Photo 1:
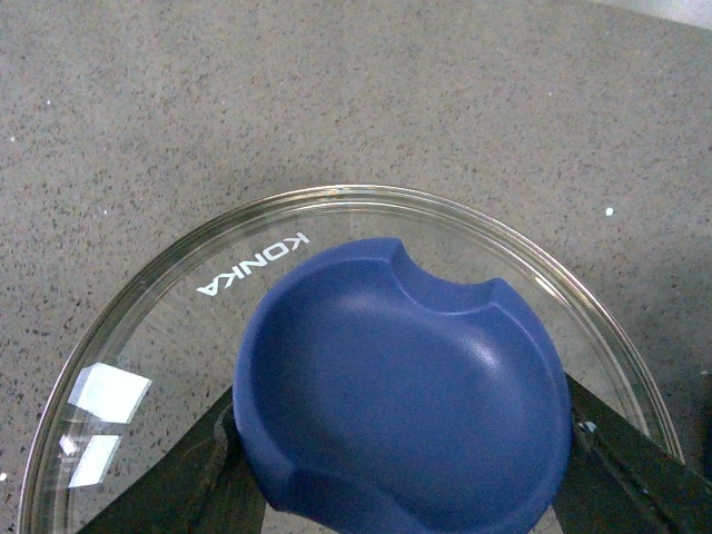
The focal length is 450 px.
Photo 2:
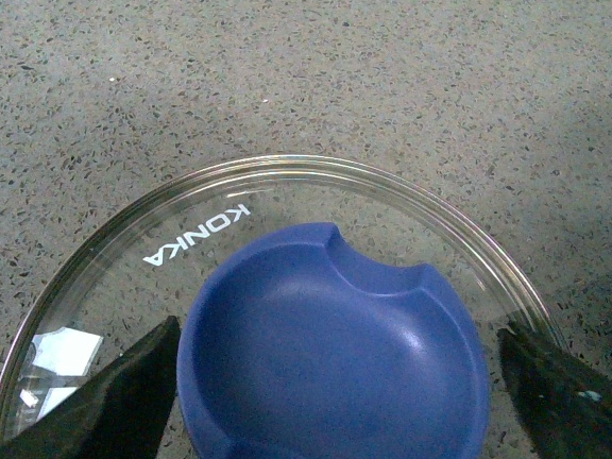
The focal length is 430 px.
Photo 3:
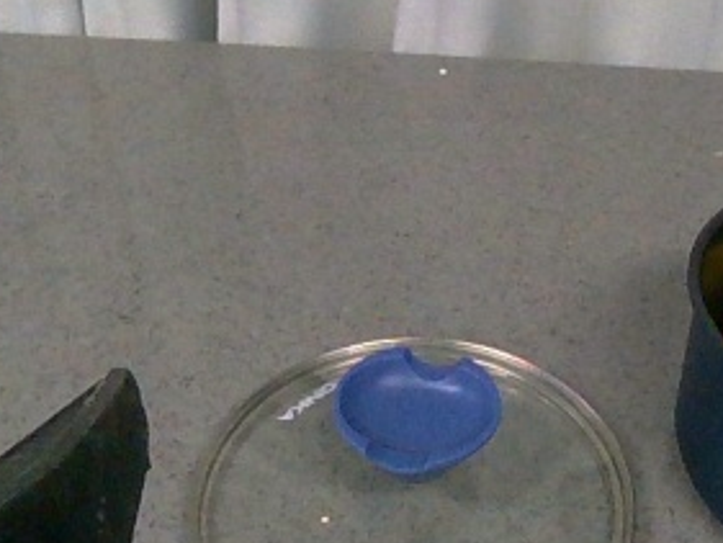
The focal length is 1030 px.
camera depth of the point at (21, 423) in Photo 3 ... 45 centimeters
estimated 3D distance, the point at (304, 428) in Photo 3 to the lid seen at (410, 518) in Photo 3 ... 6 centimeters
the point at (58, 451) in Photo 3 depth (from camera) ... 9 centimeters
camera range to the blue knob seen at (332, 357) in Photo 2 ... 9 centimeters
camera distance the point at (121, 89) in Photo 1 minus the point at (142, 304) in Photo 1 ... 16 centimeters
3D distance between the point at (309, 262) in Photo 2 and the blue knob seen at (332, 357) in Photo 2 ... 2 centimeters
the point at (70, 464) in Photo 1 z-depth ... 11 centimeters
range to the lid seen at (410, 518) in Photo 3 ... 40 centimeters
